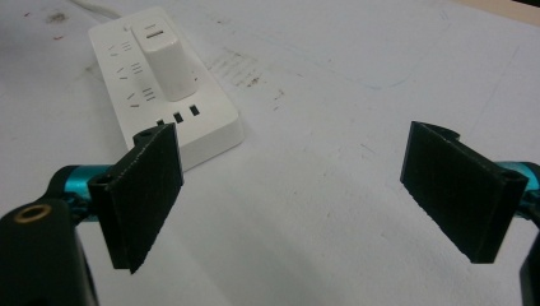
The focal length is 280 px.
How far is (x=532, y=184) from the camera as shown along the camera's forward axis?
0.07 metres

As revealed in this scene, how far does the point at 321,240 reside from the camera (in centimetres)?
18.8

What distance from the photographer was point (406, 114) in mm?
246

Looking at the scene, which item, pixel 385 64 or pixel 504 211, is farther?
pixel 385 64

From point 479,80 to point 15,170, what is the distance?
1.410 feet

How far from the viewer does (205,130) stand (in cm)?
20.9

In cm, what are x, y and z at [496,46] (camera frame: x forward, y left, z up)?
(29.3, -24.1, 11.3)

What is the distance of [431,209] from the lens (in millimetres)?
90

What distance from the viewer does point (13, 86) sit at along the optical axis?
0.992 feet

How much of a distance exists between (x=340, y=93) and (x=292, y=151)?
0.08 m

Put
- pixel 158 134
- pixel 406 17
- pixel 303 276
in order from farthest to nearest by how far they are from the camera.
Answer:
pixel 406 17 → pixel 303 276 → pixel 158 134

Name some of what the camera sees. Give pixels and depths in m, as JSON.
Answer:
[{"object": "strip", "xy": [191, 109], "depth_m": 0.224}]

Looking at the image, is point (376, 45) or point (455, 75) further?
point (376, 45)

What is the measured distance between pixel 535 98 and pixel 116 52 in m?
0.40

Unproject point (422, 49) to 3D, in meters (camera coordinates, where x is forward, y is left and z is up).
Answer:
(0.297, -0.165, 0.112)

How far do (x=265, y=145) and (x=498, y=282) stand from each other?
0.588 ft

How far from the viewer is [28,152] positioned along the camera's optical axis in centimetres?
24.7

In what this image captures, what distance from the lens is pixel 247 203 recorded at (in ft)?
0.68
